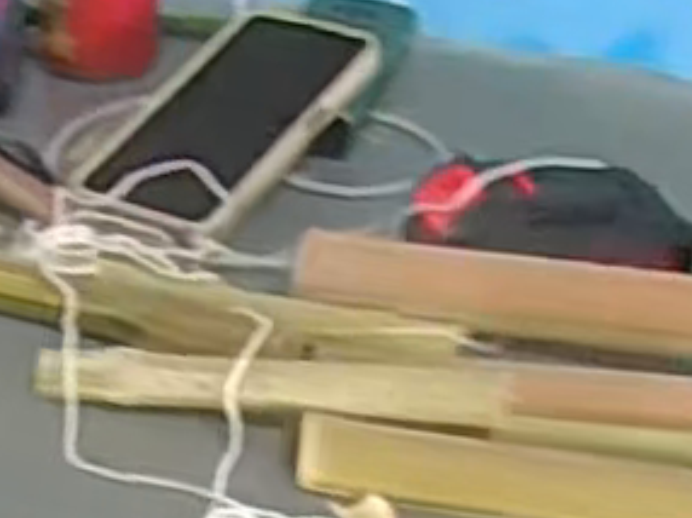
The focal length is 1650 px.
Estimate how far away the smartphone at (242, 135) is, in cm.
79.1
